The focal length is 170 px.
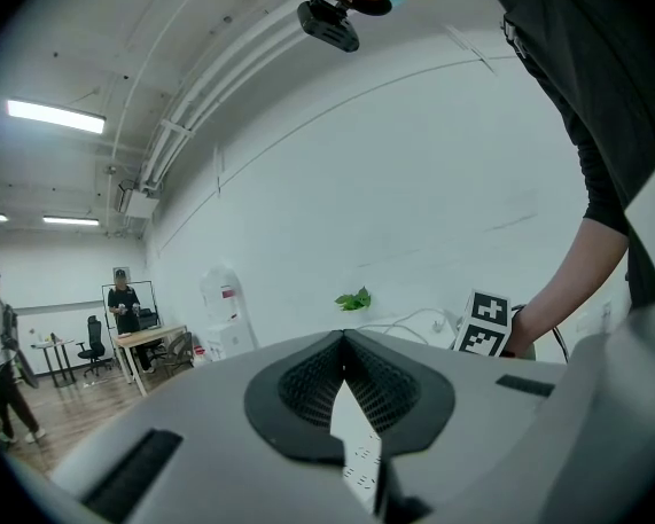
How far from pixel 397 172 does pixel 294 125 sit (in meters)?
0.93

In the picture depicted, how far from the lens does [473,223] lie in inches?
27.09

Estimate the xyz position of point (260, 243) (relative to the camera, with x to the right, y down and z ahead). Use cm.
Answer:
(-52.5, -14.1, 132.1)

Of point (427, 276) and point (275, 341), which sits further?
point (275, 341)

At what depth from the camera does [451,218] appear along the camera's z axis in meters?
0.74

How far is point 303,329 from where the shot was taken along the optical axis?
118.9cm

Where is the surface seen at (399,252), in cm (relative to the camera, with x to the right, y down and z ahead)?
(38.3, -4.6, 87.1)

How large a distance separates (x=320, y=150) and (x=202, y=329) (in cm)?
245.2

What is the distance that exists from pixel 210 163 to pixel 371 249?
2.13m

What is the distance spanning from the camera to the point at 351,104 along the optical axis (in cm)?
91.4

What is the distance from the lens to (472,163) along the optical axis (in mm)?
652

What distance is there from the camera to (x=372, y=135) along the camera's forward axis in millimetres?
880

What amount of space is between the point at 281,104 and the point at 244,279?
1.60 m

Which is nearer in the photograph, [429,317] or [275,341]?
[429,317]

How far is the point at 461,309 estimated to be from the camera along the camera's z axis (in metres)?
0.74

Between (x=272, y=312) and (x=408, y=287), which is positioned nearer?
(x=408, y=287)

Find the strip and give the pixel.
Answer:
[365,468]

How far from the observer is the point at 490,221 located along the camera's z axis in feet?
2.12
